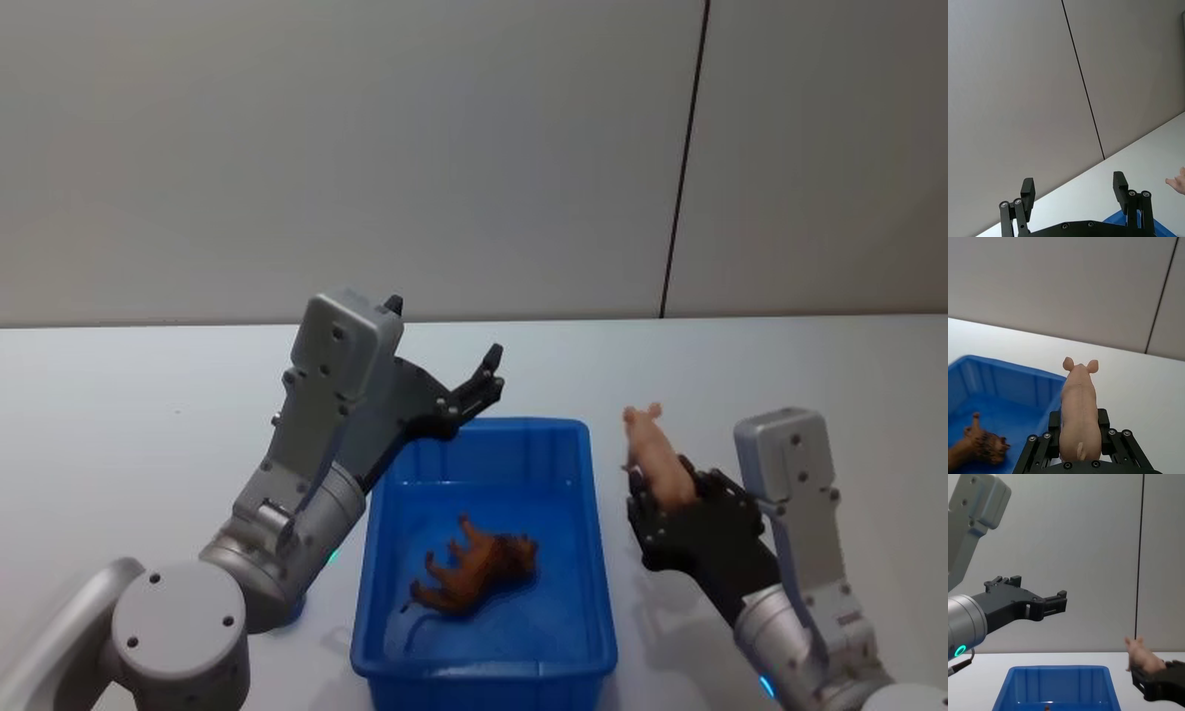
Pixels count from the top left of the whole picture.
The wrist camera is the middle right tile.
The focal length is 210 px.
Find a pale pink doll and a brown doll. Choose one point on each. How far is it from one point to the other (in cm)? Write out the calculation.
Pale pink doll: at (1080, 407), depth ≈ 15.2 cm
Brown doll: at (964, 446), depth ≈ 24.1 cm
Difference in the image plane ≈ 14.6 cm
Depth difference = 24.1 − 15.2 = 8.9 cm
Total distance = √(difference in the image plane² + depth difference²) = √(14.6² + 8.9²) = 17.1 cm
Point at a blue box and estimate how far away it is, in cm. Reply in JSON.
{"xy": [1004, 375], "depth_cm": 32.1}
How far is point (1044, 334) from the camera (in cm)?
56.1
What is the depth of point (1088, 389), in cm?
16.3
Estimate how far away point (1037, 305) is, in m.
0.524
